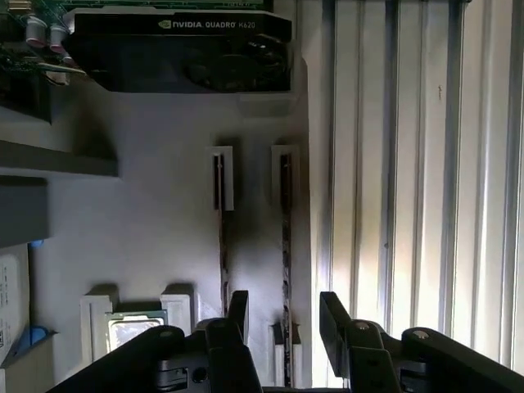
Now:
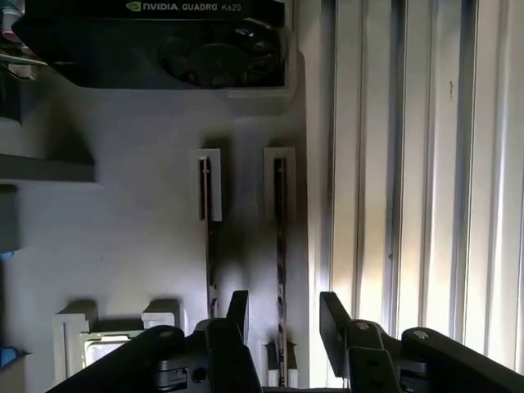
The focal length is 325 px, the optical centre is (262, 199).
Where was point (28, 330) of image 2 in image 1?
[56, 311]
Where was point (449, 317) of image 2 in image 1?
[439, 300]
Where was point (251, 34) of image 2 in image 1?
[262, 46]
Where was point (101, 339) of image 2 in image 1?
[123, 318]
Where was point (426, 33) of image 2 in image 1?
[417, 42]
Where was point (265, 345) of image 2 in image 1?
[271, 326]
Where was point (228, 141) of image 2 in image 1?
[239, 139]
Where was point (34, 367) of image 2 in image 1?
[61, 345]
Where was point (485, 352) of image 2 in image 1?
[471, 333]
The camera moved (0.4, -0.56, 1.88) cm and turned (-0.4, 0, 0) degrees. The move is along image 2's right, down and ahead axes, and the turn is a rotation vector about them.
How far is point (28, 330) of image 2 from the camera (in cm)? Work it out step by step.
In image 1: (56, 311)
Lens distortion: small
With the camera's turn undone = (56, 311) rotated by (0.4, 0, 0) degrees = (56, 308)
Shift in x = 56 - 28 = 28 px
Pixels from centre = 56 - 262 = -206 px
Depth = (focal length * move right - pixels from centre * move ahead) / shift = (325 * 0.4 - (-206) * 1.88) / 28 = (130 - (-387.28)) / 28 = 517.28 / 28 = 18.5 cm
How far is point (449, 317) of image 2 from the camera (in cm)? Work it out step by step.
In image 1: (439, 300)
Lens distortion: small
With the camera's turn undone = (439, 300) rotated by (0.4, 0, 0) degrees = (439, 298)
Shift in y = 298 - 317 = -19 px
Pixels from centre = 298 - 199 = 99 px
Depth = (focal length * move down - pixels from centre * move ahead) / shift = (325 * (-0.56) - 99 * 1.88) / (-19) = (-182 - 186.12) / (-19) = -368.12 / (-19) = 19.4 cm
